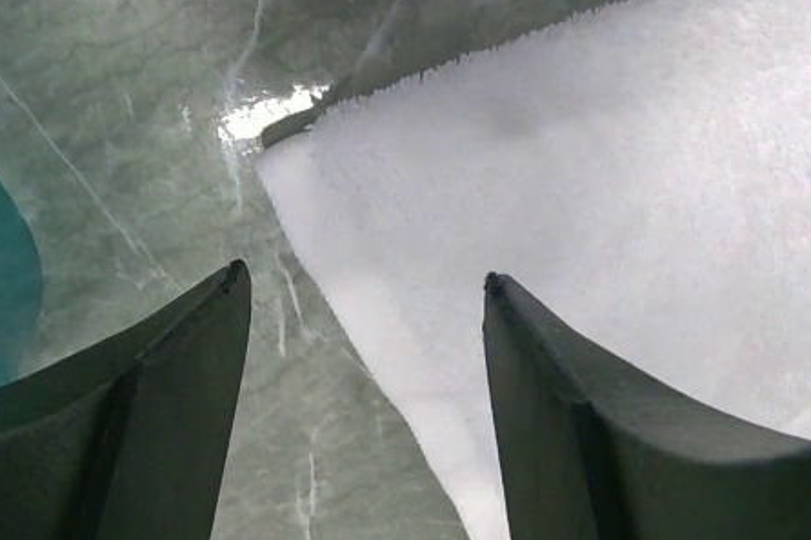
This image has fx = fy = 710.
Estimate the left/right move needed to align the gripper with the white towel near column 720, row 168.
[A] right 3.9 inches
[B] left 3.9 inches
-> A
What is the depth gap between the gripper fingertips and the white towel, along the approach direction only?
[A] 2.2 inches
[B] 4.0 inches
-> A
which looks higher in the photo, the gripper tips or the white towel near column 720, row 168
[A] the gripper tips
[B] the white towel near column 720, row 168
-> B
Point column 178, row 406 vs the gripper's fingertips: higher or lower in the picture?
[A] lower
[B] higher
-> A
